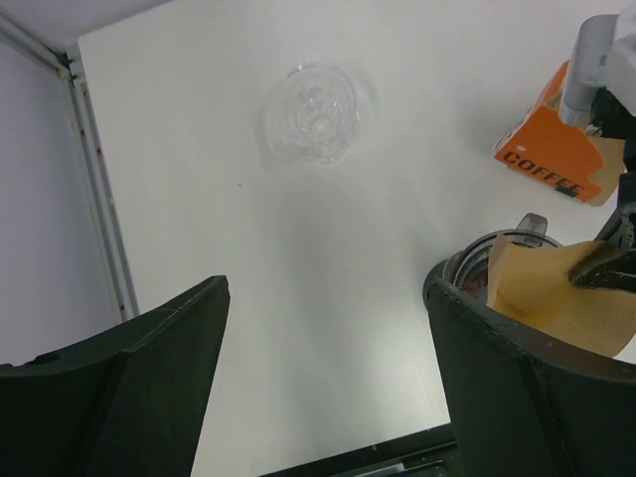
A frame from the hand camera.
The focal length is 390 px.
How far is it, along the gripper's heading, from the fingertips to the orange filter box at pixel x=551, y=151?
(A) 27.4 cm (B) 53.9 cm
A
Determine the left-right offset of the orange filter box at pixel x=551, y=151 from the fingertips.
(A) 25.2 cm left (B) 25.2 cm right
B
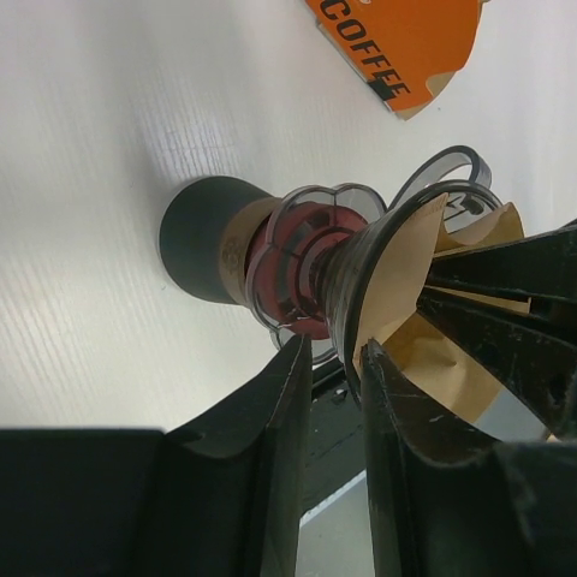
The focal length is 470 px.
How far is it, along the gripper's heading, from the fingertips to the orange filter box at pixel x=405, y=45?
(A) 27.2 cm (B) 15.5 cm
A
Determine the left-right offset of the orange filter box at pixel x=405, y=45 from the fingertips.
(A) 5.1 cm right (B) 5.1 cm left
A
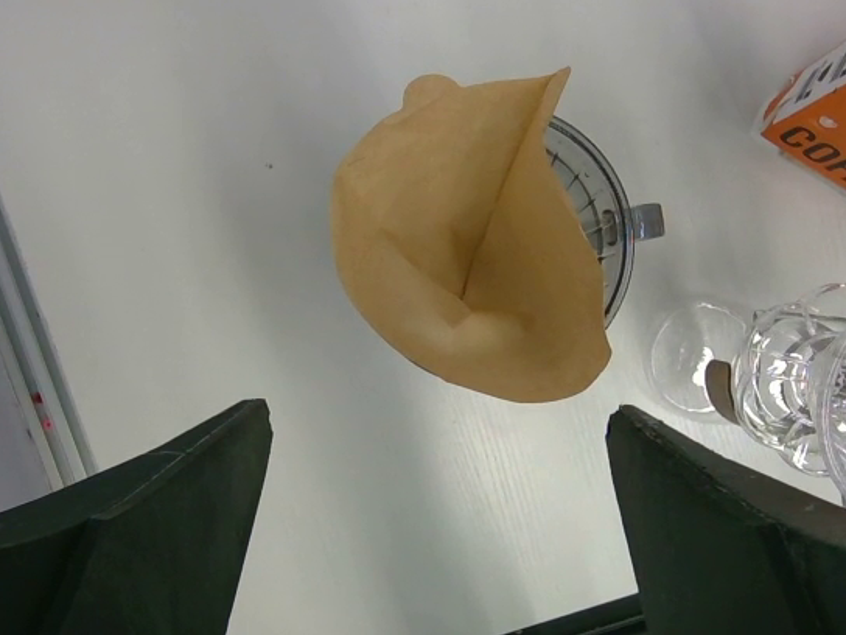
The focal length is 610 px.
How far is it, along the gripper's heading, from the fingertips to the brown paper coffee filter at pixel x=470, y=265?
(A) 12.4 cm (B) 27.0 cm (C) 128.7 cm (D) 59.0 cm
A
Determine the left-right offset of the brown paper coffee filter at pixel x=470, y=265 from the fingertips. [centimetres]
1.6 cm right
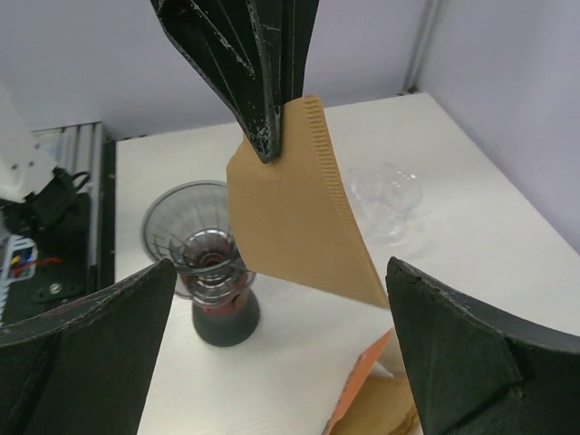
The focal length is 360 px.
How far is it, along the gripper's heading, from the fingertips to the tan paper coffee filter at pixel x=296, y=233?
(A) 3.3 cm (B) 0.7 cm (C) 1.9 cm (D) 1.1 cm
A
Determine the left-right offset of the tan paper coffee filter at pixel x=296, y=233 from the fingertips. [centimetres]
0.7 cm right
